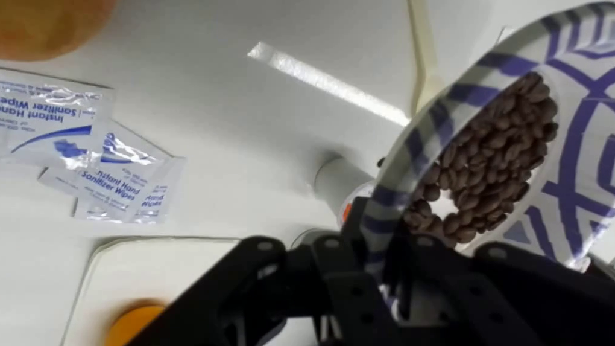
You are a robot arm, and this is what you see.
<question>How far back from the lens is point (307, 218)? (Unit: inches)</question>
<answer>about 14.5in</answer>
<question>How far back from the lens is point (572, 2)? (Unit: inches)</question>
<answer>about 15.4in</answer>
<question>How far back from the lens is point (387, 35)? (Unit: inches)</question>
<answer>about 12.0in</answer>
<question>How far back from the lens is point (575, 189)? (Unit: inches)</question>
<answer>about 8.1in</answer>
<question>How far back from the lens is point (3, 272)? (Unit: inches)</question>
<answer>about 10.0in</answer>
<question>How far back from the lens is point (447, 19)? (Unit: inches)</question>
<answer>about 12.8in</answer>
